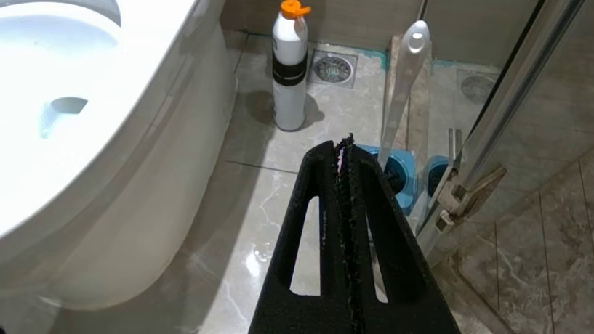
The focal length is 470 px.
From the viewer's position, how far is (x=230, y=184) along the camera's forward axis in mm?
868

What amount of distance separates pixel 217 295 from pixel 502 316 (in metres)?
0.448

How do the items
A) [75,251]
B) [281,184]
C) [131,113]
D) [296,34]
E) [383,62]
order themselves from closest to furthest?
[131,113] → [75,251] → [296,34] → [281,184] → [383,62]

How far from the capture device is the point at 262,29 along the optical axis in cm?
108.4

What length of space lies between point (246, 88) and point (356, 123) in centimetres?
24.4

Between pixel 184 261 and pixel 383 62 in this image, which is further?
pixel 383 62

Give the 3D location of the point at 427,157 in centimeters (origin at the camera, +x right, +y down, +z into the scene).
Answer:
(17.8, -1.2, 64.6)

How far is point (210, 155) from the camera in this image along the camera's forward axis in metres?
0.854

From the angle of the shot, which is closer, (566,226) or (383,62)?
(566,226)

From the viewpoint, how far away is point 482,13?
3.087 ft

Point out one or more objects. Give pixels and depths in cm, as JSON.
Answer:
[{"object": "cleaner", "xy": [290, 67], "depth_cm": 79.5}]

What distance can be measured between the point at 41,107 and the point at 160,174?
186mm

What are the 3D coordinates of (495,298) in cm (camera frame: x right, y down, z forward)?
(31.5, 21.0, 73.8)

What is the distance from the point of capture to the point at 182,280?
0.760m

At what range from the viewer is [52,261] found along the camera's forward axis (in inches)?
17.45

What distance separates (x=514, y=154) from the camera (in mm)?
446

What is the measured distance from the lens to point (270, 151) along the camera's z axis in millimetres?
911

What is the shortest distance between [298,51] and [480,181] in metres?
0.409
